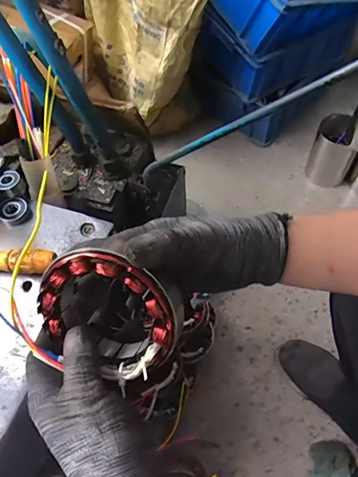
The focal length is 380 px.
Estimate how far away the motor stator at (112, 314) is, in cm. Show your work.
Opposite edges: (40, 282), (177, 343)
True size ≈ 11.8 cm
Size in the image = sqrt((177 - 40)^2 + (343 - 282)^2) = 150 px
Depth = focal length * true size / size in the image = 380 * 11.8 / 150 = 29.9 cm
